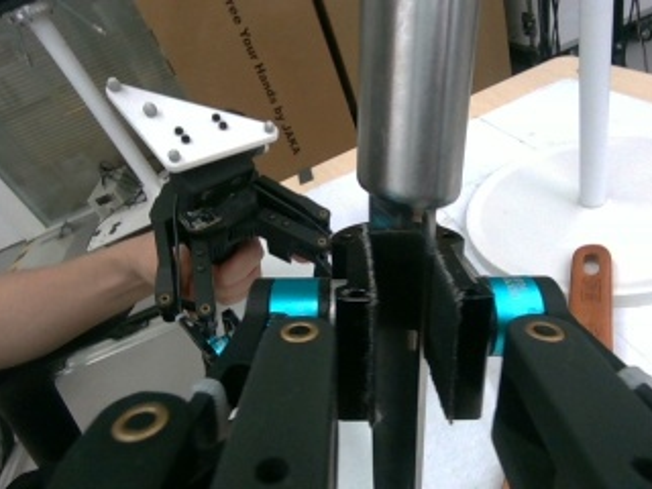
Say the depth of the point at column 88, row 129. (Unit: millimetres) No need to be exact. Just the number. 2521
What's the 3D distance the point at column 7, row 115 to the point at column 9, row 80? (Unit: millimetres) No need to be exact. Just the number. 191
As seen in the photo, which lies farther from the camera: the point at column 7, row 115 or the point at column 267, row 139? point at column 7, row 115
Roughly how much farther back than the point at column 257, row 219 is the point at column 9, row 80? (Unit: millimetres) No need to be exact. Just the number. 2046
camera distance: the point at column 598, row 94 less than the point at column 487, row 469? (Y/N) N
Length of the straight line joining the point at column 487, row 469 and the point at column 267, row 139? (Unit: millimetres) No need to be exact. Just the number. 222
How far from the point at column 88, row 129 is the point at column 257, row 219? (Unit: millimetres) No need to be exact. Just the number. 2652
